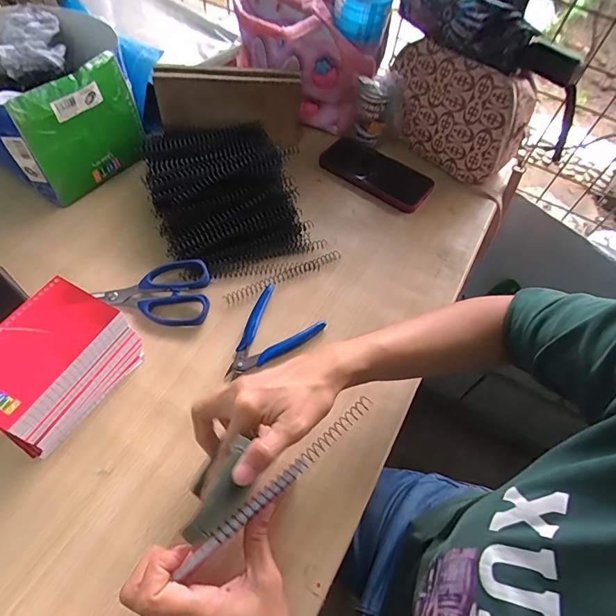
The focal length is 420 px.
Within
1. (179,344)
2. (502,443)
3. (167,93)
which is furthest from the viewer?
(502,443)

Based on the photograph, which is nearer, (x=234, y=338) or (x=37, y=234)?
(x=234, y=338)

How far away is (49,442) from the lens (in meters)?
0.380

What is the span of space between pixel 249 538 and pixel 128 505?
13.1cm

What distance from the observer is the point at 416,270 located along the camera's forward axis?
56.1cm

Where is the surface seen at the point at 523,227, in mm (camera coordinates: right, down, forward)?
(403, -152, 785)

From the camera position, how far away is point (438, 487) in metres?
0.563

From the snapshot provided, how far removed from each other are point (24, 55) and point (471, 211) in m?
0.650

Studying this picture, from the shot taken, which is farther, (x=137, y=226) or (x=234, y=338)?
(x=137, y=226)

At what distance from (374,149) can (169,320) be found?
1.403ft

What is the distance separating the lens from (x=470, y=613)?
0.231m

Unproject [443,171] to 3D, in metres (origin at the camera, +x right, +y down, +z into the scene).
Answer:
(0.217, -0.219, 0.671)

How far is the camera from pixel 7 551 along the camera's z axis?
353 millimetres

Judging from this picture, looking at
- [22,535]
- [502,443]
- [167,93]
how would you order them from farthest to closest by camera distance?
[502,443]
[167,93]
[22,535]

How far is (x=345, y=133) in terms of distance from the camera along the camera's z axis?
681 mm

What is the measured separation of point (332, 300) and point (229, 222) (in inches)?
6.31

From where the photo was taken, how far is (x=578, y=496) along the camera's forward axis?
22.3 cm

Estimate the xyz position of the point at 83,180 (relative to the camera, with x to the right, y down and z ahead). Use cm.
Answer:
(-30.0, -17.1, 56.1)

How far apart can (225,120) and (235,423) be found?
1.526 feet

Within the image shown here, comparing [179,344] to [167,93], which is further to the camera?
[167,93]

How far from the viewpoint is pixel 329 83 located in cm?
61.2

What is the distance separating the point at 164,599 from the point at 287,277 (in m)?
0.347

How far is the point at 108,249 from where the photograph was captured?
523 mm
